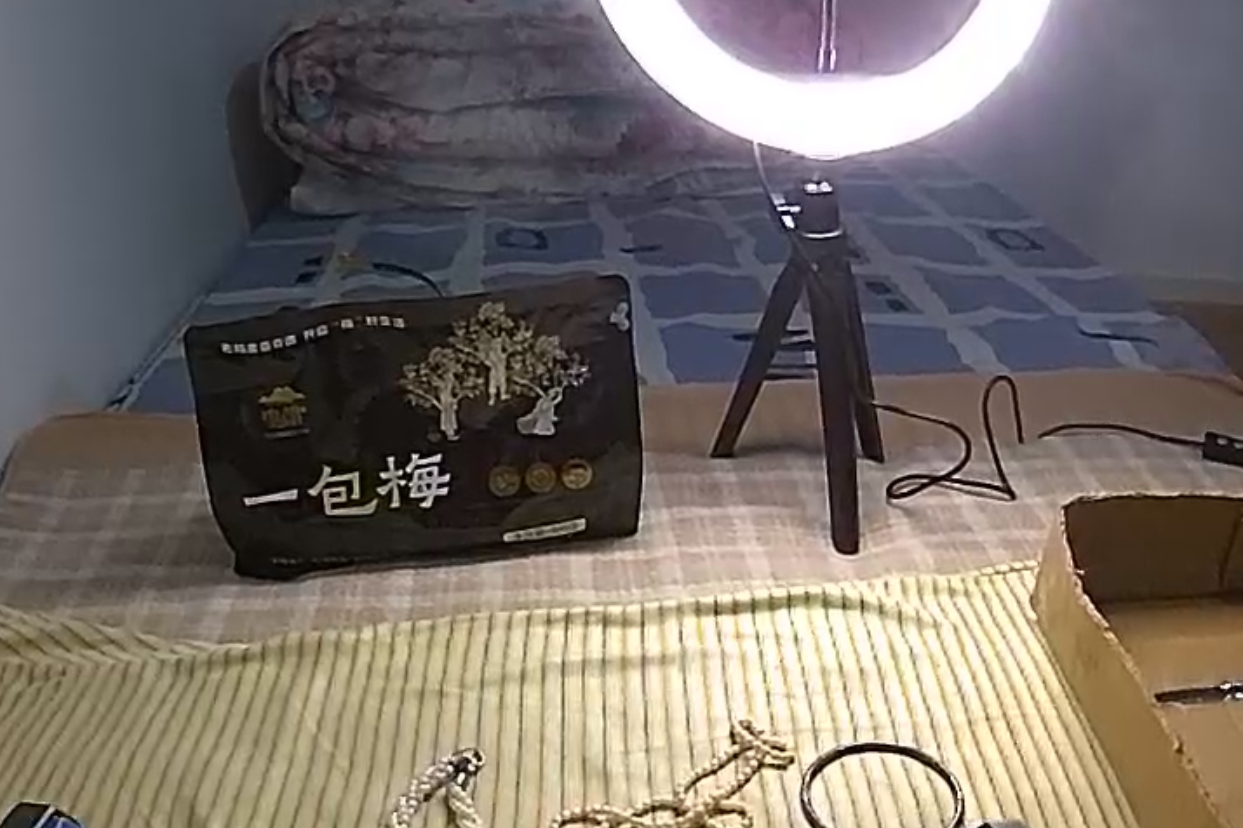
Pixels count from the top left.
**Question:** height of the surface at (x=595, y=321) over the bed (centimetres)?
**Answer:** 12.1

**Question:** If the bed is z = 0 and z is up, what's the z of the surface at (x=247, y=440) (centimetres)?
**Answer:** 7.7

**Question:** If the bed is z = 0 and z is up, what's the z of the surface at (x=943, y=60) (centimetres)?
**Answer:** 26.2

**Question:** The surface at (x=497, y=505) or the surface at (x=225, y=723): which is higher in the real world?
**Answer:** surface at (x=497, y=505)

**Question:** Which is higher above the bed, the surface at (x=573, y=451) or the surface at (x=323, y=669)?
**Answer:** surface at (x=573, y=451)

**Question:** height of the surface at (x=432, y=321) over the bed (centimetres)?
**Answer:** 13.0

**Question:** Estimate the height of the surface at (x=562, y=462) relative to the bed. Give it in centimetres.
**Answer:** 4.6

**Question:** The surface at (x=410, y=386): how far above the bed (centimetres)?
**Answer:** 9.5

